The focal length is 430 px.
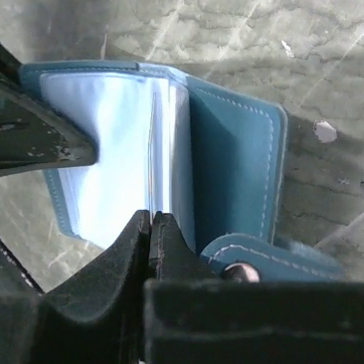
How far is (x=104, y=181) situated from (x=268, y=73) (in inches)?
3.99

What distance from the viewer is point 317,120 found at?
0.14 m

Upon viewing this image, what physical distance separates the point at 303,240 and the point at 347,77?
0.06m

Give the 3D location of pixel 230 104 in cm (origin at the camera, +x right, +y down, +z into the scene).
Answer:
(1.7, -2.7, 15.2)

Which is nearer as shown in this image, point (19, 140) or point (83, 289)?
point (83, 289)

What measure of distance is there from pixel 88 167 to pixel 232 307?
191 millimetres

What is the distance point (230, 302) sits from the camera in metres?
0.03

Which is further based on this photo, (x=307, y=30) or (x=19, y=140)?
(x=19, y=140)

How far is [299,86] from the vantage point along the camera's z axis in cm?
14.3

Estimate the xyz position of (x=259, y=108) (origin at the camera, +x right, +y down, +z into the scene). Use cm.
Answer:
(2.6, -2.5, 14.4)

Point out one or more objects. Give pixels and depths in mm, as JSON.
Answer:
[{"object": "open holder", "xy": [236, 159], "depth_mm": 156}]

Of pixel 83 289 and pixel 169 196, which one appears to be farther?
pixel 169 196

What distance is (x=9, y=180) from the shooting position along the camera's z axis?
0.33 meters

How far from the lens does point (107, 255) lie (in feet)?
0.34

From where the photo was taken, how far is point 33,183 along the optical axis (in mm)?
304

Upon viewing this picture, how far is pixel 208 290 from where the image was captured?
35 mm

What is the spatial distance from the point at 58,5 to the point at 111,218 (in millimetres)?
115

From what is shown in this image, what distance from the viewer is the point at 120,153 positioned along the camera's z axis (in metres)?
0.20
